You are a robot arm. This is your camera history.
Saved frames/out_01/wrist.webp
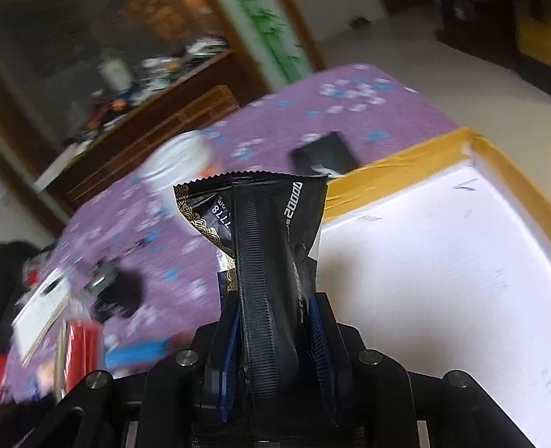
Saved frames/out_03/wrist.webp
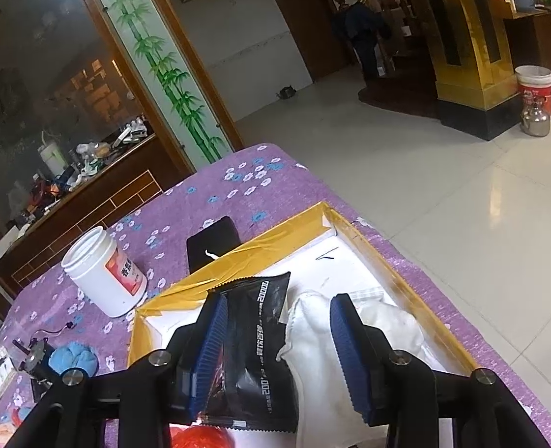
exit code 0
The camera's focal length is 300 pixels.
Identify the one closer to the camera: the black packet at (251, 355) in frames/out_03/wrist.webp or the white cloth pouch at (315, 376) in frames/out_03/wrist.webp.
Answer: The white cloth pouch is the nearer one.
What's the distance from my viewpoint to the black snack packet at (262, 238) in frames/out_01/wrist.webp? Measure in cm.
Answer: About 12.2 centimeters.
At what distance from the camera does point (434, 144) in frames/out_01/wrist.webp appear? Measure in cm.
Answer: Looks like 22.8 centimeters.
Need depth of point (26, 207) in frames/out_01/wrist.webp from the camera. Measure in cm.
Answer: The depth is 133.0 centimeters.
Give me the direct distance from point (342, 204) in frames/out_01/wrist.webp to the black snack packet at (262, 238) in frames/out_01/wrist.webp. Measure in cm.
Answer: I get 15.8 centimeters.
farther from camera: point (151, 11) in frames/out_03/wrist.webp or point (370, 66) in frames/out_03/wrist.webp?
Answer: Point (370, 66) in frames/out_03/wrist.webp is further away.
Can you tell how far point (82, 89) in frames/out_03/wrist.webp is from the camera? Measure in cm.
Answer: Around 103.7 centimeters.
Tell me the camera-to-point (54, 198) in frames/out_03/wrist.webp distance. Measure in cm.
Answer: Maybe 109.3 centimeters.
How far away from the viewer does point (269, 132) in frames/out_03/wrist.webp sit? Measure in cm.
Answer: 333.9 centimeters from the camera.
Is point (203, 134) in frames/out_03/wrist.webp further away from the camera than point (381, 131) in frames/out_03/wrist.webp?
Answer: no
